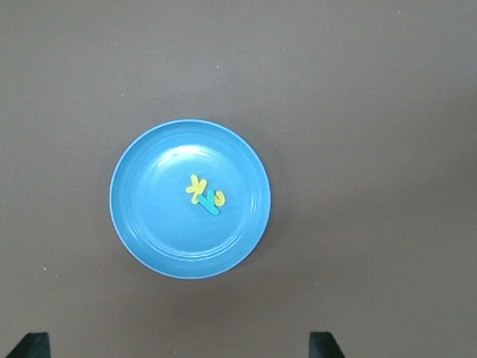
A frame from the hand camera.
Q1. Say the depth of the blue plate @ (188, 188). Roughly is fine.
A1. 55 cm.

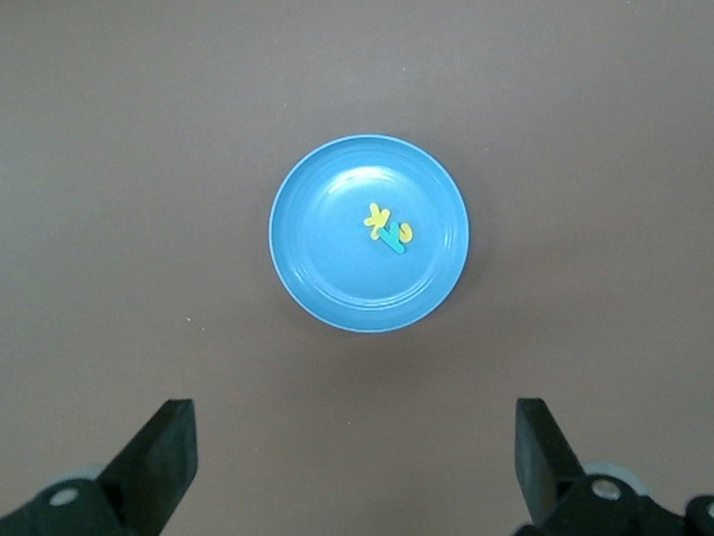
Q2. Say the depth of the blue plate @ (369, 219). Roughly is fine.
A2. 55 cm.

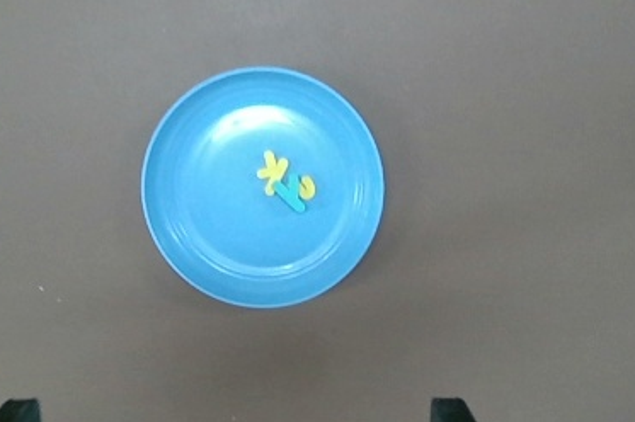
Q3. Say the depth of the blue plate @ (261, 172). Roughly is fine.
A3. 55 cm.

